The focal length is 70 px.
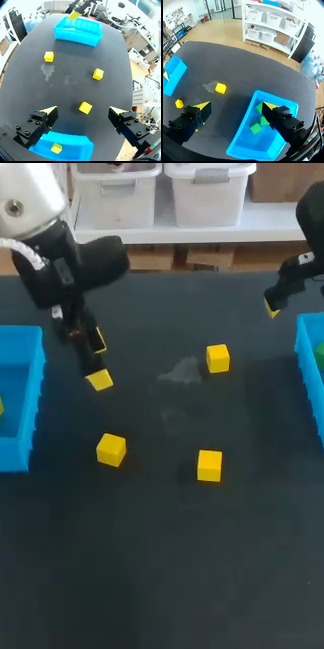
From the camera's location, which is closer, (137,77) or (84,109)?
(84,109)

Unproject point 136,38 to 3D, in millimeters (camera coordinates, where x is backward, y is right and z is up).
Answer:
(-1166, 1445, 1138)

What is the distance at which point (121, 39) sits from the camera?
17.26 inches

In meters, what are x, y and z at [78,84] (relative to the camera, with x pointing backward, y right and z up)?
(-0.259, -0.008, -0.013)

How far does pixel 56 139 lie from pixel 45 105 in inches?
4.72

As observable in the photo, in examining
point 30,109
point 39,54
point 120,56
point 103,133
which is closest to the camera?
point 30,109

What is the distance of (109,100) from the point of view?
264 millimetres

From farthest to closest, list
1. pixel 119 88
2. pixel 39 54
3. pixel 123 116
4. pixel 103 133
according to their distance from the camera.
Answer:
pixel 119 88
pixel 39 54
pixel 103 133
pixel 123 116

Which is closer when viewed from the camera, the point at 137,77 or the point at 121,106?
the point at 121,106

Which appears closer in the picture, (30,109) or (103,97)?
(30,109)

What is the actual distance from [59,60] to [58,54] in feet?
0.102

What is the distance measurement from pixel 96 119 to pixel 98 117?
1.2 cm

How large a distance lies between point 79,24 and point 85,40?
0.524 feet

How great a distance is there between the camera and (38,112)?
6.8cm

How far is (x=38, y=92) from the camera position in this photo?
0.721 ft

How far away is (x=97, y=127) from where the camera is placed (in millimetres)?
223

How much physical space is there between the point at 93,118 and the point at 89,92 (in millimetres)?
102

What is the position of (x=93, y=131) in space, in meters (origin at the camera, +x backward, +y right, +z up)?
(-0.216, 0.048, -0.192)

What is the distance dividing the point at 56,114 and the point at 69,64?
0.700ft

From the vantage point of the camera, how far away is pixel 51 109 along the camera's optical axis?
0.288 feet

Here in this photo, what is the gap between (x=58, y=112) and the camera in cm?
21.4

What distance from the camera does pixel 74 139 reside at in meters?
0.159

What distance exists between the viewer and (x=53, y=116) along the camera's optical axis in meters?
0.086
